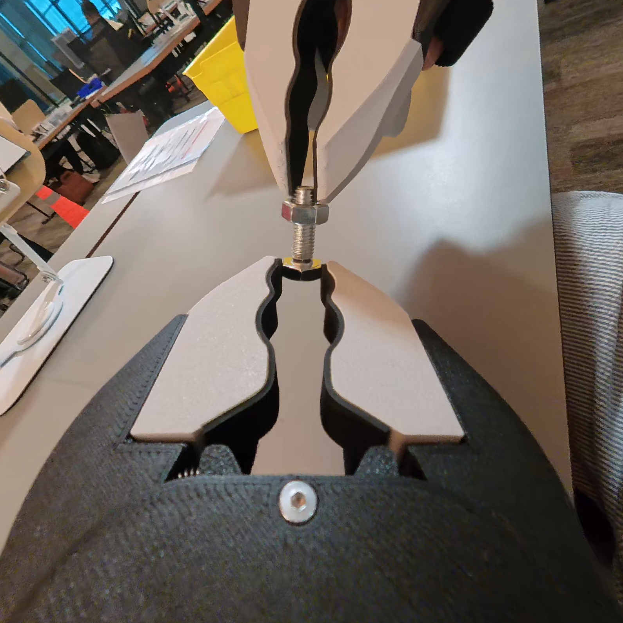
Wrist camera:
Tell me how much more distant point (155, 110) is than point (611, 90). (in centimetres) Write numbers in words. One hundred eight centimetres
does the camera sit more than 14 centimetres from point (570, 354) Yes
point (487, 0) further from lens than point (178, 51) No
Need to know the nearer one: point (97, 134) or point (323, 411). Point (323, 411)
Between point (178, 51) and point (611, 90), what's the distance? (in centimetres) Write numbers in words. Two hundred thirty-five centimetres
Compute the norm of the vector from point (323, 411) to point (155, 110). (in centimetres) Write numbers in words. Two hundred seventy-eight centimetres
